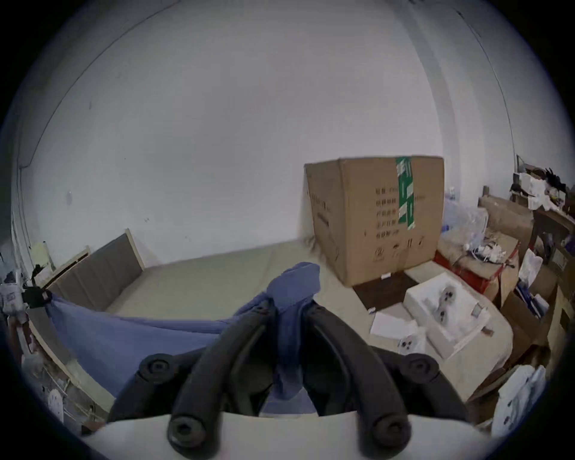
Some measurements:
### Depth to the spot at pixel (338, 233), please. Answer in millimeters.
The camera is 654 millimeters from the spot at pixel (338, 233).

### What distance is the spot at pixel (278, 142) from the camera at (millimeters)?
999 millimeters.

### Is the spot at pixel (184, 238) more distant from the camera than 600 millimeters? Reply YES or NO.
YES

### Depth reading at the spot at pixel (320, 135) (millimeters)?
Approximately 1000 millimeters.

